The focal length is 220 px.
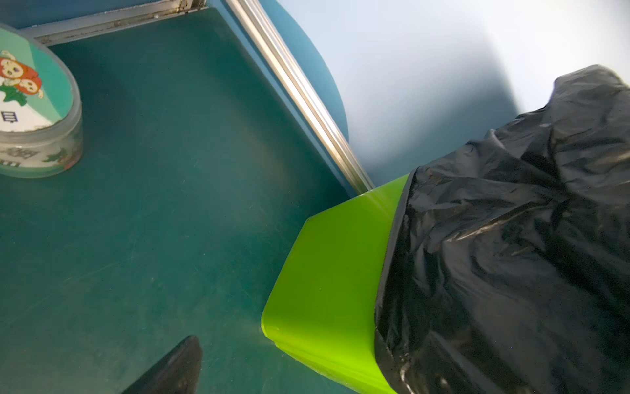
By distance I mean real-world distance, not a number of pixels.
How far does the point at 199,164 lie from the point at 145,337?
0.692ft

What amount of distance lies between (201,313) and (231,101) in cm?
31.6

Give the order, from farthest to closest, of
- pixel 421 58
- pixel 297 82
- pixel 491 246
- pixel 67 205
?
pixel 297 82 → pixel 421 58 → pixel 67 205 → pixel 491 246

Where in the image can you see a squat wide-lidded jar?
(33, 119)

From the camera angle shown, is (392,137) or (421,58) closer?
(421,58)

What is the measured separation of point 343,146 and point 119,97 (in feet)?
1.097

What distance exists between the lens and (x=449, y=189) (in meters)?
0.212

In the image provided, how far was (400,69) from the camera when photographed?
0.337 m

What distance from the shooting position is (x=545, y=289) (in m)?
0.127

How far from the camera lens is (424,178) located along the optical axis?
25.5 centimetres

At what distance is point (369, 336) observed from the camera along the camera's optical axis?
0.194 m

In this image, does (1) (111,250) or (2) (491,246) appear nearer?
(2) (491,246)

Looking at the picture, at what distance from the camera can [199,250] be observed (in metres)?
0.298

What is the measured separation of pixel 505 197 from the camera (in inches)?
6.69

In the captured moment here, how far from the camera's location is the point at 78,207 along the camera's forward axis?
0.229m

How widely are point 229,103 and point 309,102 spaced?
0.452ft

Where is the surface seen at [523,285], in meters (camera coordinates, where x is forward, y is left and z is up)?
(0.135, -0.130, -0.039)

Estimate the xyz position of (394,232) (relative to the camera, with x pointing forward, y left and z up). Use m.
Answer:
(0.226, -0.086, -0.016)
